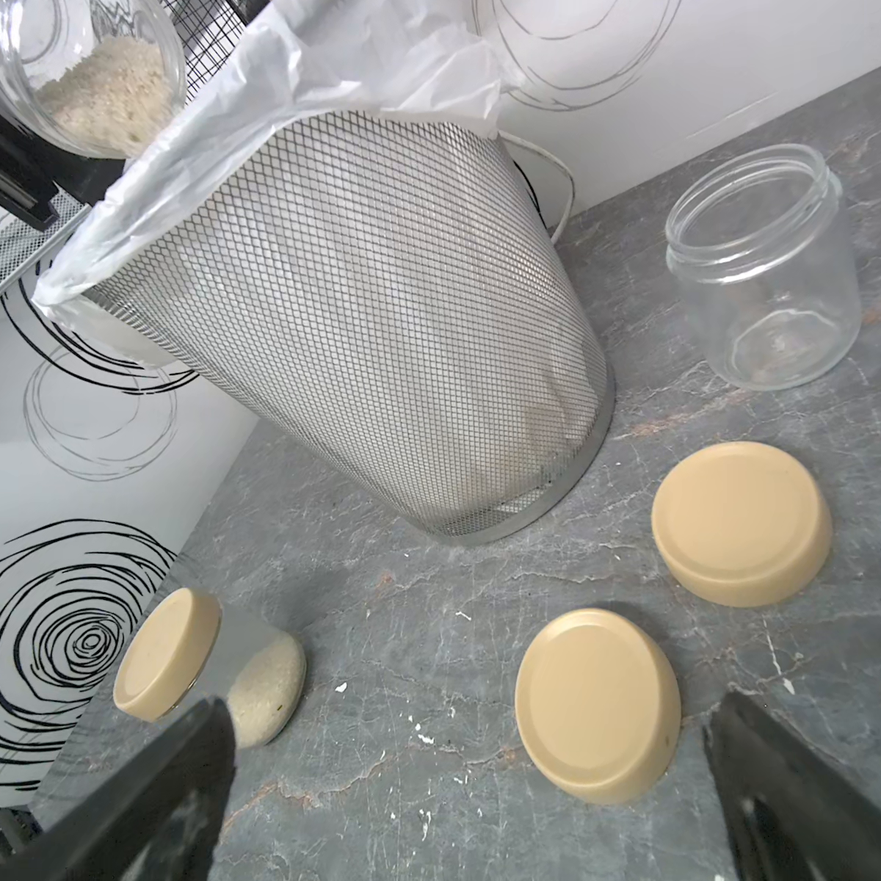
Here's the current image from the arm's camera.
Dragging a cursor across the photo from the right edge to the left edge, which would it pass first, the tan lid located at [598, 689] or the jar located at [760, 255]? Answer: the jar
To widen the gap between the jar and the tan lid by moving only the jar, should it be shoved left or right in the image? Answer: right
